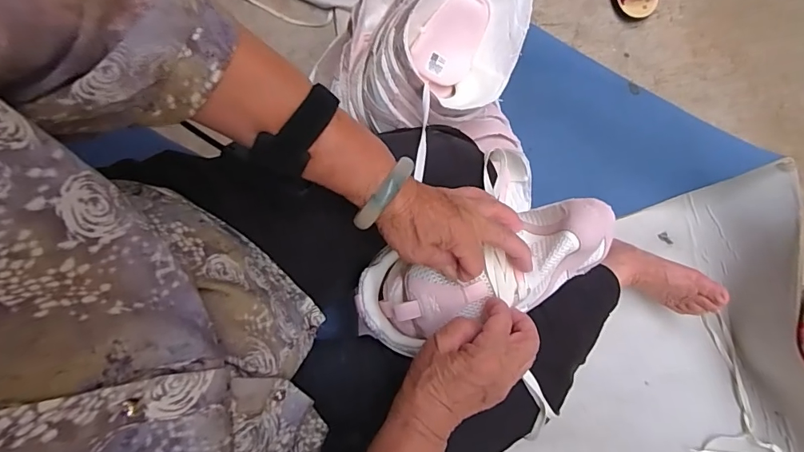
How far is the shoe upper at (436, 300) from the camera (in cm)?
42.1
